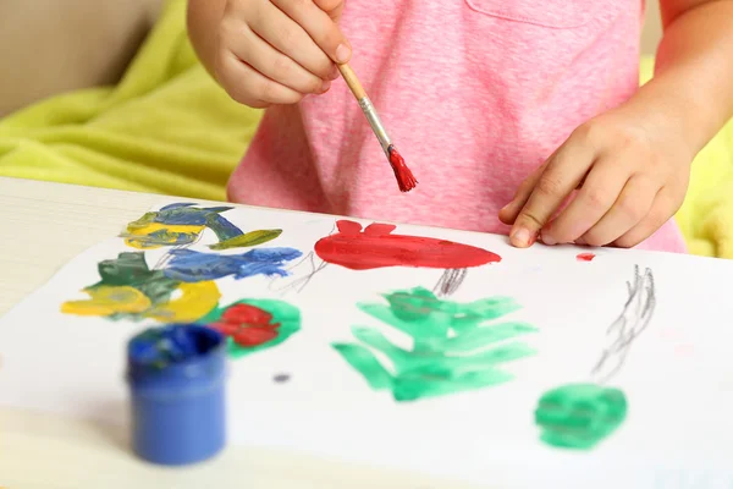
Input: I'm curious how wide the paintbrush is. [mm] Digits only.
Output: 6
Input: I'm curious how wide the paint container is. [mm] Digits only.
Output: 33
Input: How long is the paint container from one end to the other (mm)? Digits only.
Output: 49
Input: distance the paint container @ [177, 393] and the paintbrush @ [379, 131]
[mm] Digits only.
Output: 251
Input: Which one's nearer, the paintbrush or the paint container?
Output: paint container
